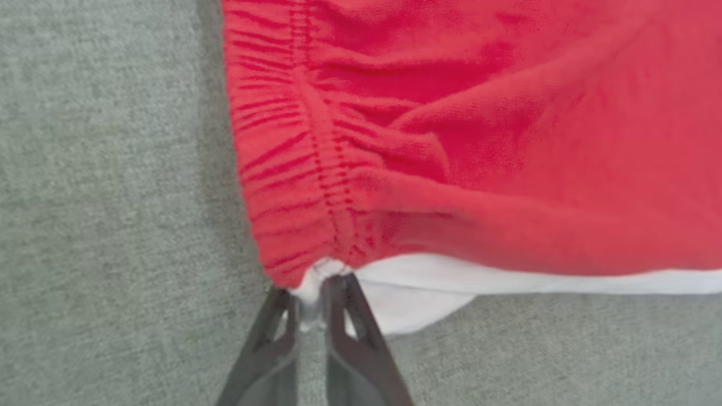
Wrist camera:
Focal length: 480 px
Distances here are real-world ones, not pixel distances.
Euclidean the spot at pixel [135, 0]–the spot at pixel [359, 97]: 5.2 cm
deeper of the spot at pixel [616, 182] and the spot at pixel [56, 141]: the spot at pixel [616, 182]
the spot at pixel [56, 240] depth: 8.6 cm
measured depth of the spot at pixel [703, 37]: 16.3 cm
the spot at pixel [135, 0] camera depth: 9.7 cm
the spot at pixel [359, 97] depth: 11.1 cm
